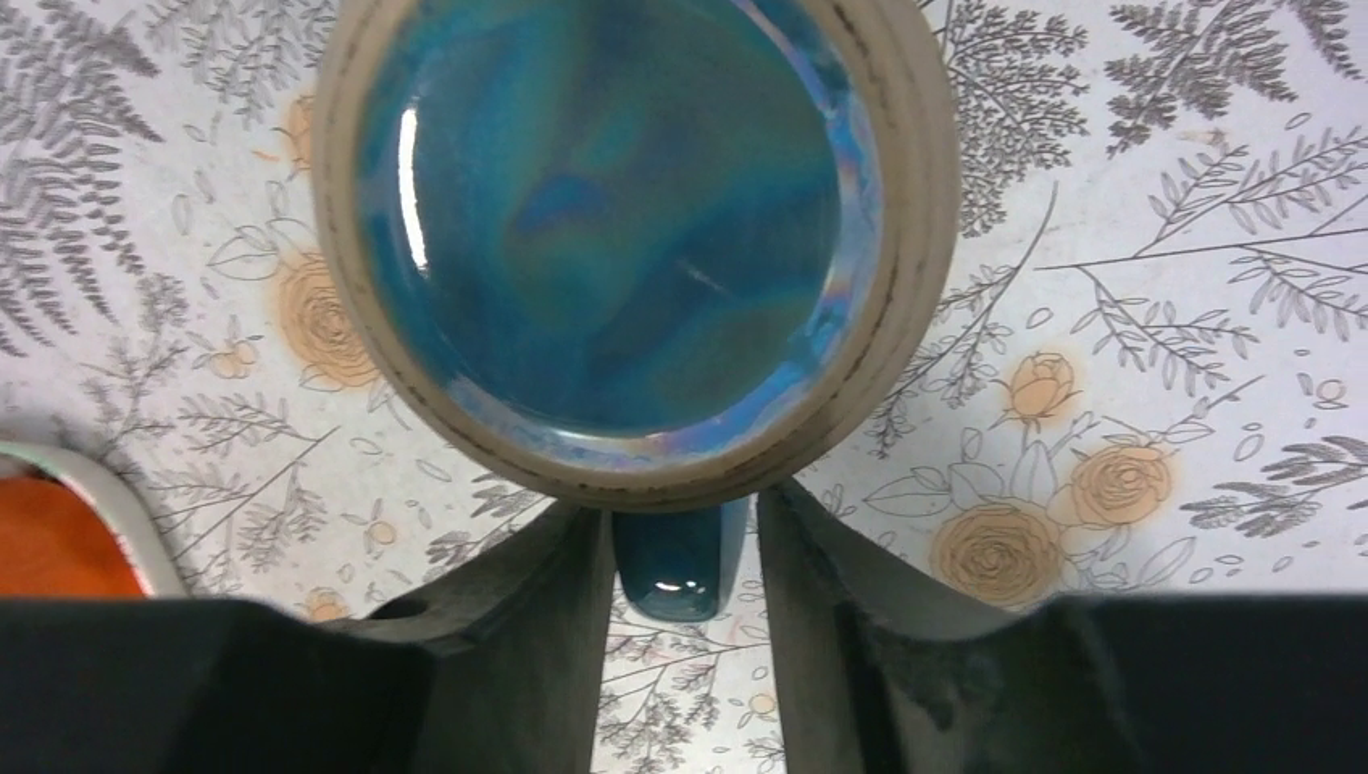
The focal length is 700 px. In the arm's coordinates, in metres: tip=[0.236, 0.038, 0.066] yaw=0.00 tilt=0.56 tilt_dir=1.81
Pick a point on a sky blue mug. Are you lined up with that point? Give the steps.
Sky blue mug: pixel (639, 181)
Where the gripper would land: (686, 480)
Offset right in the picture ≈ 0.001 m
Offset up in the picture ≈ 0.063 m
Picture right, in the arm's axes = (cos(yaw), sin(yaw)) = (cos(0.00), sin(0.00)) = (1.000, 0.000)
Picture up, in the arm's axes = (-sin(yaw), cos(yaw)) = (0.000, 1.000)
Move = offset right * picture right + offset up * picture up = 0.001 * (1.000, 0.000) + 0.063 * (0.000, 1.000) = (0.001, 0.063) m
New position = tip + move = (0.236, 0.038) + (0.001, 0.063) = (0.237, 0.101) m
Length of the move = sqrt(0.001^2 + 0.063^2) = 0.063 m
Lined up (within 0.02 m)? 0.063 >= 0.02, so no
